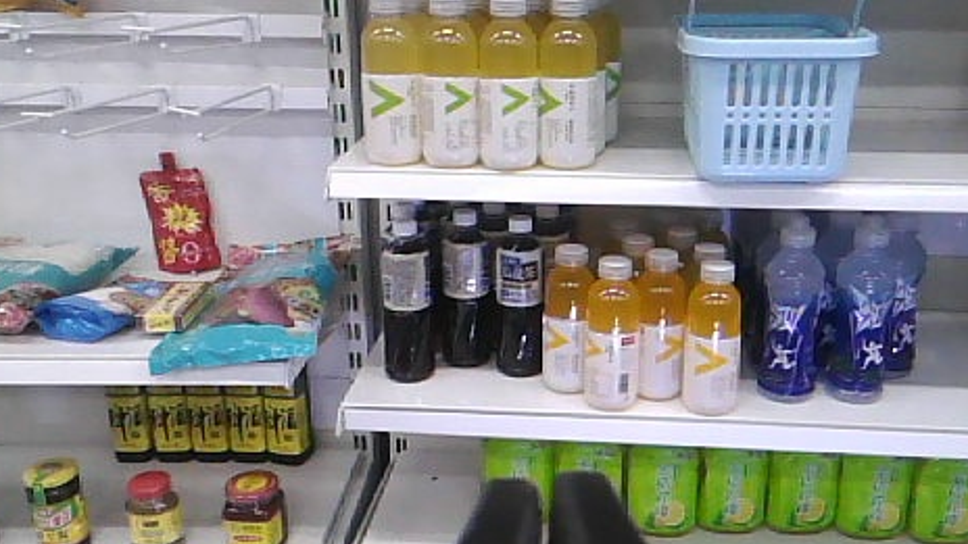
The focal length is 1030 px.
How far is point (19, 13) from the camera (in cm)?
139.9
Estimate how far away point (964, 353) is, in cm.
141.9
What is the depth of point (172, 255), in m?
1.545
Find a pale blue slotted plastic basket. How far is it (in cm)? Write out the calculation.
Position in the image: (768, 76)
Opposite edges: (683, 73), (858, 73)
Size in the image = 858 - 683 = 175 px
Actual size: about 17.8 cm
Depth = focal length * actual size / size in the image = 1030 * 17.8 / 175 = 104.8 cm
